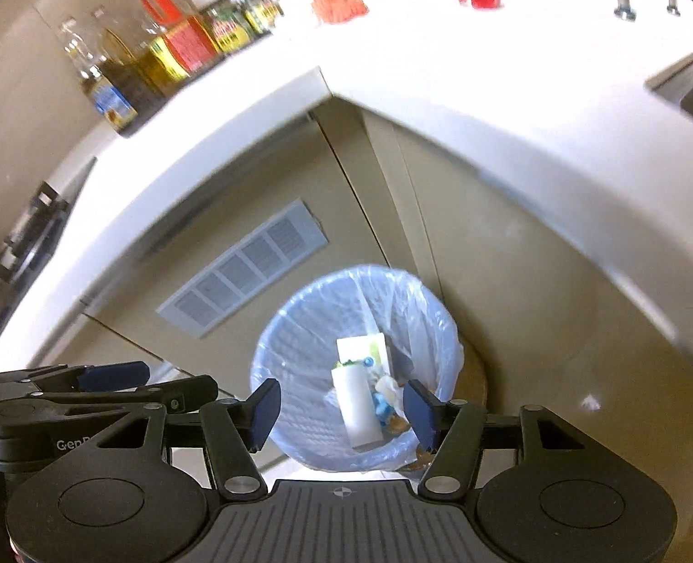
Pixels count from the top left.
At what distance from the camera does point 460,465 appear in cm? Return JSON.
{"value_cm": 6.0}
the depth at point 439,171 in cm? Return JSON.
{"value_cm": 26.8}
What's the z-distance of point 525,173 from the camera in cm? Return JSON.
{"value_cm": 14.1}
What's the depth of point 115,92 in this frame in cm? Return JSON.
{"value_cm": 40.8}
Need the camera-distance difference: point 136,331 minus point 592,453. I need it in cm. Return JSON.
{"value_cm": 32.5}
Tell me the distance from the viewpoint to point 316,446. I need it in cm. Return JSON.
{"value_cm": 35.6}
